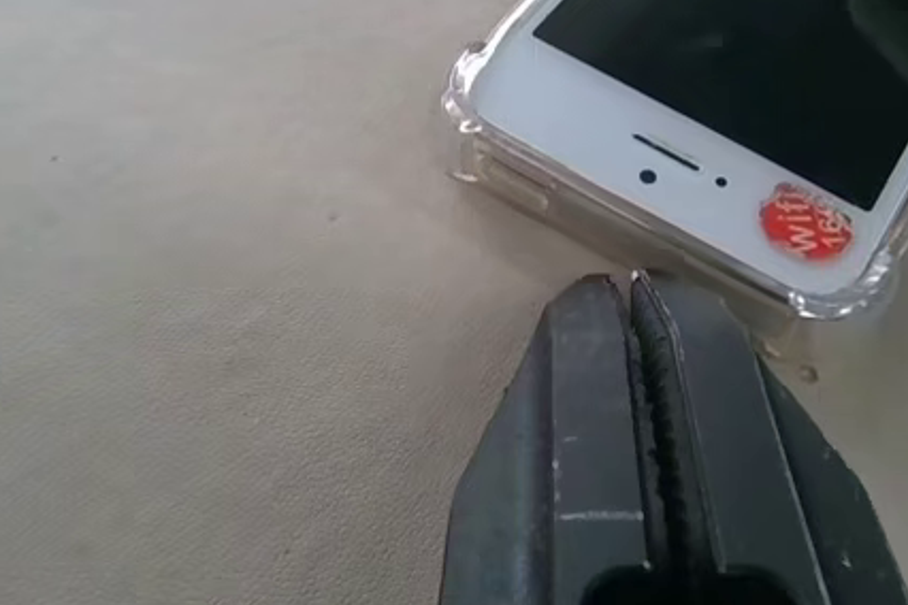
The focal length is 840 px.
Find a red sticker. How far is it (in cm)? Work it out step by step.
Pixel: (800, 222)
Opposite edges: (764, 204), (846, 245)
Apparent span = √((846 − 764)² + (245 − 204)²) = 92 px
Physical span ≈ 1.1 cm
Distance = focal length × physical span ÷ apparent span = 840 × 1.1 ÷ 92 = 10.0 cm
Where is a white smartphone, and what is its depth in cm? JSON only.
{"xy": [749, 62], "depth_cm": 11.5}
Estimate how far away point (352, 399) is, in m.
0.096
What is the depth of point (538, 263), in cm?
10.9
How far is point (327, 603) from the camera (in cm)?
8.4
